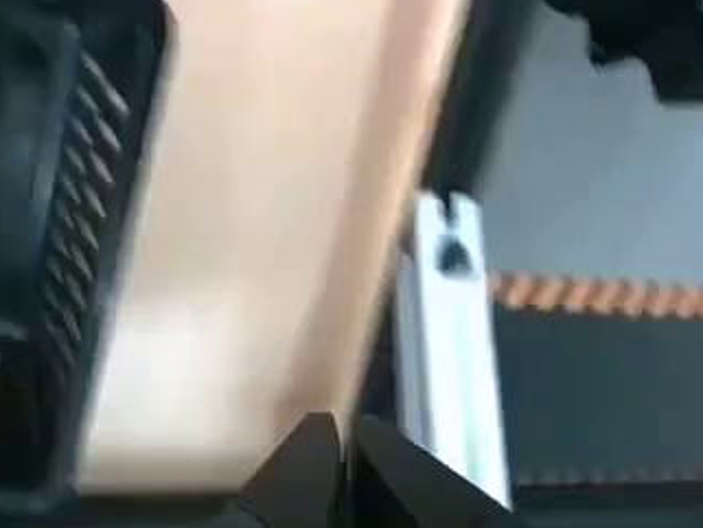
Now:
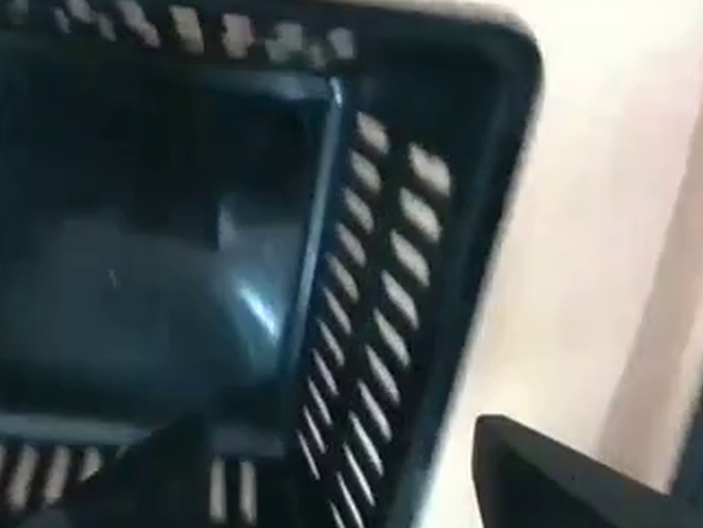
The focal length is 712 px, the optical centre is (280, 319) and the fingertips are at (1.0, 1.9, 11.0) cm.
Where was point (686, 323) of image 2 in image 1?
[362, 254]
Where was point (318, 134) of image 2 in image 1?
[54, 63]
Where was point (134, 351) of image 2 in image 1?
out of view
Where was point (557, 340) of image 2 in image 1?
[267, 258]
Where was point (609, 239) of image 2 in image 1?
[305, 180]
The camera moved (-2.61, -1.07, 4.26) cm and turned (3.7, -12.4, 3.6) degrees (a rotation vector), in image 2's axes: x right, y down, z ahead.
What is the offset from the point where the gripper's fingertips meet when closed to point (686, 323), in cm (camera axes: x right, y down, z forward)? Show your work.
In image 1: (362, 254)
Lens distortion: small
Without the rotation = (362, 254) rotated by (-3.7, 12.4, -3.6) degrees = (521, 288)
Parallax in x = 521 - 686 = -165 px
Pixels from centre = 521 - 280 = 241 px
Depth = (focal length · move right - pixels from centre · move ahead) / parallax = (712 · (-2.61) - 241 · 4.26) / (-165) = (-1858.32 - 1026.66) / (-165) = -2884.98 / (-165) = 17.5 cm
Right of the camera = (x - centre x) · depth / focal length = (686 - 280) · 17.5 / 712 = 10.0 cm
Down from the camera = (y - centre y) · depth / focal length = (323 - 319) · 17.5 / 712 = 0.1 cm
Offset = (right, down, depth) - fingertips = (10.0, 0.1, 17.5) - (1.0, 1.9, 11.0) = (9.0, -1.8, 6.5) cm
Would closing now pinch that exact spot? no
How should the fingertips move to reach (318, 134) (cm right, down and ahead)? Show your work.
In image 1: (54, 63)
Lens distortion: small
Without the rotation = (54, 63) rotated by (-3.7, 12.4, -3.6) degrees = (205, 133)
Parallax in x = 205 - 318 = -113 px
Pixels from centre = 205 - 280 = -75 px
Depth = (focal length · move right - pixels from centre · move ahead) / parallax = (712 · (-2.61) - (-75) · 4.26) / (-113) = (-1858.32 - (-319.5)) / (-113) = -1538.82 / (-113) = 13.6 cm
Right of the camera = (x - centre x) · depth / focal length = (318 - 280) · 13.6 / 712 = 0.7 cm
Down from the camera = (y - centre y) · depth / focal length = (134 - 319) · 13.6 / 712 = -3.5 cm
Offset = (right, down, depth) - fingertips = (0.7, -3.5, 13.6) - (1.0, 1.9, 11.0) = (-0.3, -5.4, 2.6) cm
Would closing now pinch that exact spot? no
